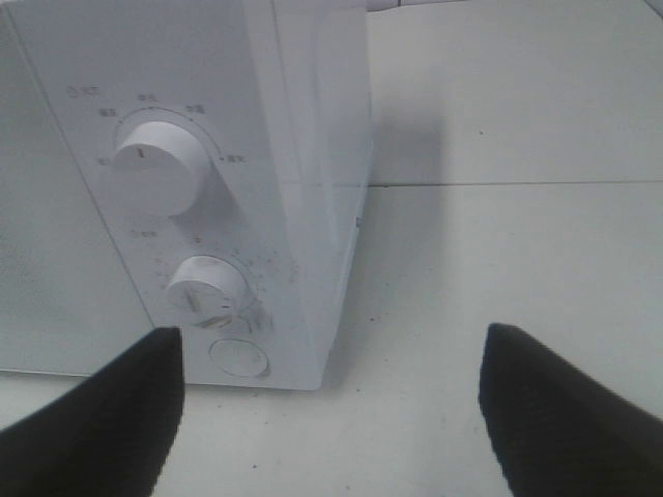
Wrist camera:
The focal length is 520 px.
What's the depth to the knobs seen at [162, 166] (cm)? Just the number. 20.9
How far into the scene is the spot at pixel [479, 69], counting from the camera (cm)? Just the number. 72.5
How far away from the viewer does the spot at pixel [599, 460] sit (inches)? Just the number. 2.9
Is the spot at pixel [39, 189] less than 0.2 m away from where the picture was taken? No.
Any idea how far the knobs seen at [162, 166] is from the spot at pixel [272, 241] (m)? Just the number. 0.063
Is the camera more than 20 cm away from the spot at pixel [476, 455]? Yes.
